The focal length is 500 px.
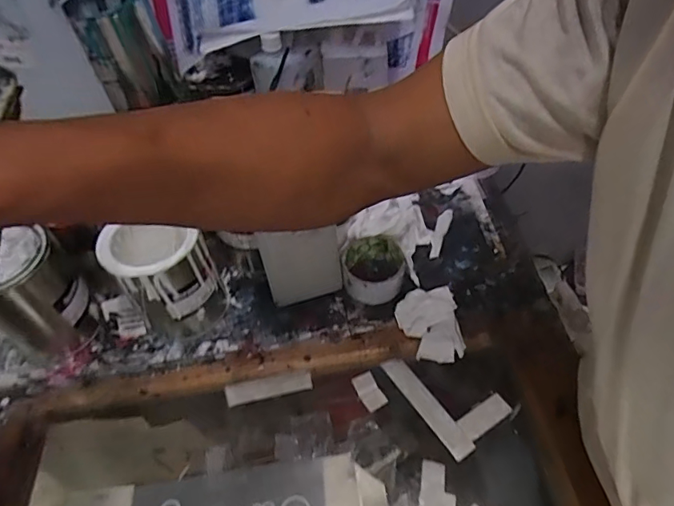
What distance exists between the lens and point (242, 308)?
2.274 ft

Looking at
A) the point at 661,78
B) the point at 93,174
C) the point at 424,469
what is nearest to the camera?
the point at 93,174

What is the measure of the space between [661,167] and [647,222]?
0.035m

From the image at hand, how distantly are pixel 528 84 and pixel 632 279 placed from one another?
0.143 metres

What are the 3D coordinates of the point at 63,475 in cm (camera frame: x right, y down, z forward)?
(-43.7, 35.8, 82.0)

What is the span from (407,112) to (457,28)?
63.3 cm

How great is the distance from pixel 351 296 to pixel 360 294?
0.018 m

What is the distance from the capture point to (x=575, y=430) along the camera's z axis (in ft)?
1.740

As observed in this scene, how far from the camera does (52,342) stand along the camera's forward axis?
0.664 m

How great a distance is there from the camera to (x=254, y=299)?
0.704 metres

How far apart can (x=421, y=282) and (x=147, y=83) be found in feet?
1.563

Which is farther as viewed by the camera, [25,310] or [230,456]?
[25,310]

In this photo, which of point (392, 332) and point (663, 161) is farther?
point (392, 332)

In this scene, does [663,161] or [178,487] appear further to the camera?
[178,487]

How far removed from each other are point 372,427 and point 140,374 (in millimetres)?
300

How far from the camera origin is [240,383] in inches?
24.48

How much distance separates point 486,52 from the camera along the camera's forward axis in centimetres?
29.2

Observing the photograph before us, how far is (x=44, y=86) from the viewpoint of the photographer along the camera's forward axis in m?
0.677

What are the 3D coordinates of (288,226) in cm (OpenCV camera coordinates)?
(-3.1, -1.7, 32.9)

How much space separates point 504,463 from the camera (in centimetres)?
53.0

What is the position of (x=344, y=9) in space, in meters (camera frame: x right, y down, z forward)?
(0.013, -0.369, 0.769)

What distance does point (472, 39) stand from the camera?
304 mm

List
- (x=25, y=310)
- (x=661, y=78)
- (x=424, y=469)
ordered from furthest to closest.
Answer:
(x=25, y=310)
(x=424, y=469)
(x=661, y=78)
